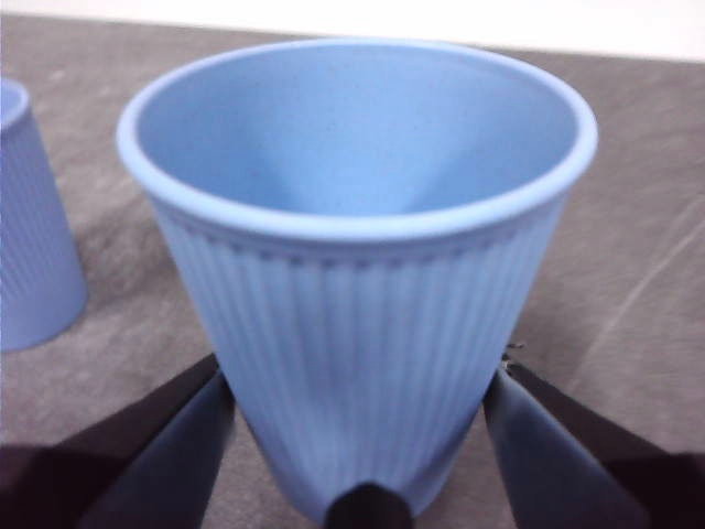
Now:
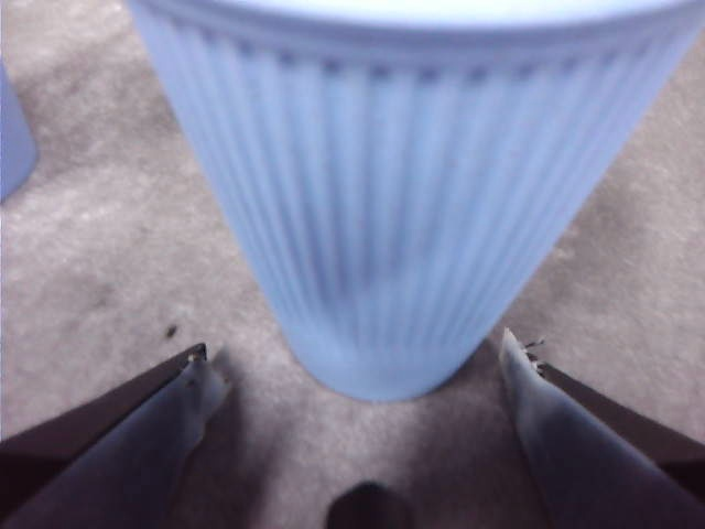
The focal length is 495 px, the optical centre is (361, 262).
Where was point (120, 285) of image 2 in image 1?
[158, 376]
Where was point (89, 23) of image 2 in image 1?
[111, 193]
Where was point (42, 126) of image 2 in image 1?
[89, 272]
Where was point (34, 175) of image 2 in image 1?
[88, 307]
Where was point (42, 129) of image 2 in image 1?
[89, 274]
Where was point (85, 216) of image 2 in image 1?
[127, 332]
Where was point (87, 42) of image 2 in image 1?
[112, 208]
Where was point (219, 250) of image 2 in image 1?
hidden
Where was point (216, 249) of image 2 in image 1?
hidden
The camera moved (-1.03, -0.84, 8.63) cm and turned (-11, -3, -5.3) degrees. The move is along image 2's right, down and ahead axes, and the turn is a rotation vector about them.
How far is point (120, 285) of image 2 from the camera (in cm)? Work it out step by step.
Same point in image 1: (158, 376)
Lens distortion: small
Without the rotation = (158, 376) rotated by (11, 3, 5.3) degrees = (187, 261)
Shift in x = 187 - 120 = 67 px
Pixels from centre = 187 - 361 = -174 px
Depth = (focal length * move right - pixels from centre * move ahead) / shift = (495 * (-1.03) - (-174) * 8.63) / 67 = (-509.85 - (-1501.62)) / 67 = 991.77 / 67 = 14.8 cm
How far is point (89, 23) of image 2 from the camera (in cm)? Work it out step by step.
Same point in image 1: (111, 193)
Lens distortion: small
Without the rotation = (111, 193) rotated by (11, 3, 5.3) degrees = (143, 73)
Shift in x = 143 - 89 = 54 px
Pixels from centre = 143 - 361 = -218 px
Depth = (focal length * move right - pixels from centre * move ahead) / shift = (495 * (-1.03) - (-218) * 8.63) / 54 = (-509.85 - (-1881.34)) / 54 = 1371.49 / 54 = 25.4 cm
